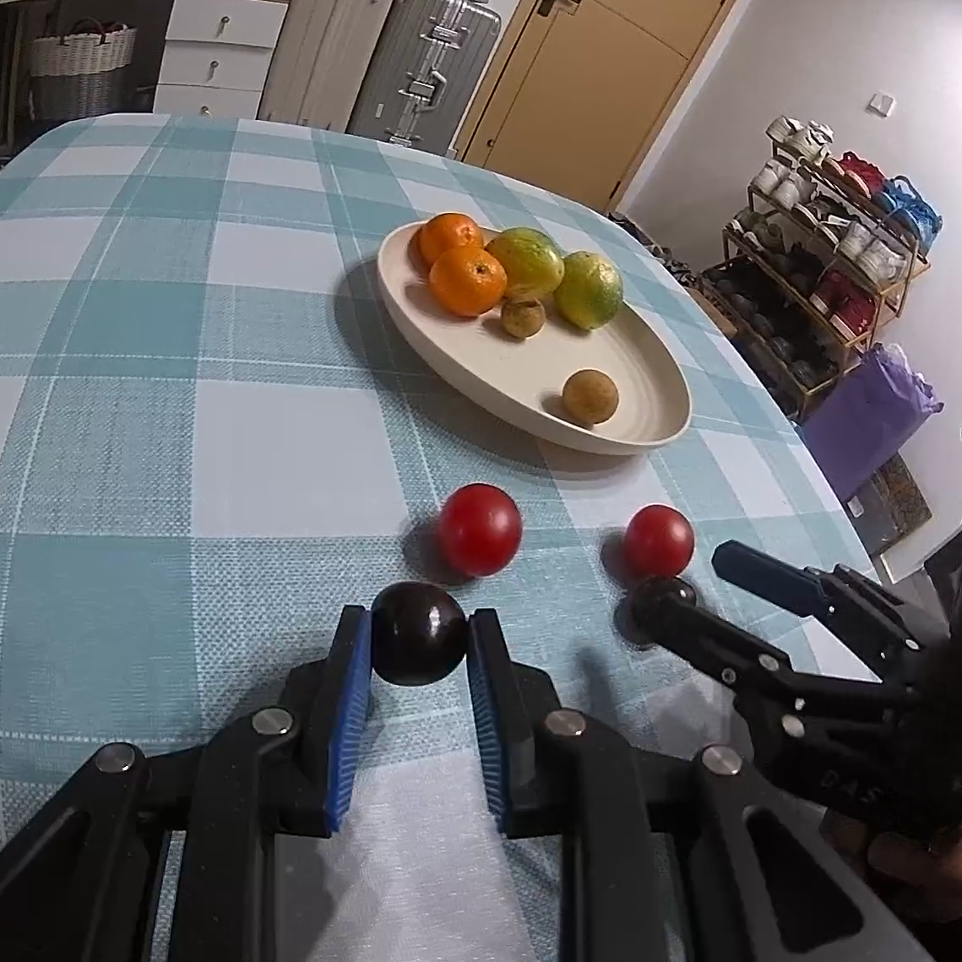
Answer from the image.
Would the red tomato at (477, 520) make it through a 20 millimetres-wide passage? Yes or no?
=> No
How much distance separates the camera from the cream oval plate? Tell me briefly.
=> Close to 354 millimetres.
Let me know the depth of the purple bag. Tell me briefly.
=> 1251 millimetres from the camera.
